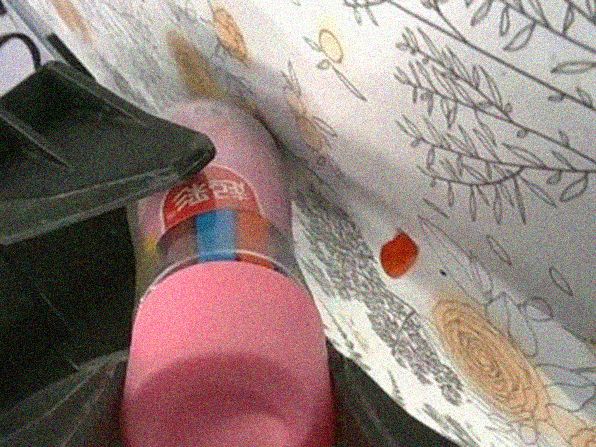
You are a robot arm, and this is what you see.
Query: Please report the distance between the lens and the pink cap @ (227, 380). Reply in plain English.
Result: The camera is 4.8 inches from the pink cap @ (227, 380).
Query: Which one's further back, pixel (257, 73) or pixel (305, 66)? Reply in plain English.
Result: Pixel (257, 73) sits farther back.
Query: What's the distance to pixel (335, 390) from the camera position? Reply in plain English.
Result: It's roughly 5.0 inches from the lens.
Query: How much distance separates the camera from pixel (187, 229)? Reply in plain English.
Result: 6.2 inches from the camera.
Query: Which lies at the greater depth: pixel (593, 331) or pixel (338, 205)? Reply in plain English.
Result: I'd go with pixel (338, 205).
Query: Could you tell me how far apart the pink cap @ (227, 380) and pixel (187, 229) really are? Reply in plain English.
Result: Around 1.8 inches, point to point.
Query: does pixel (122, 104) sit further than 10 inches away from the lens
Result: No
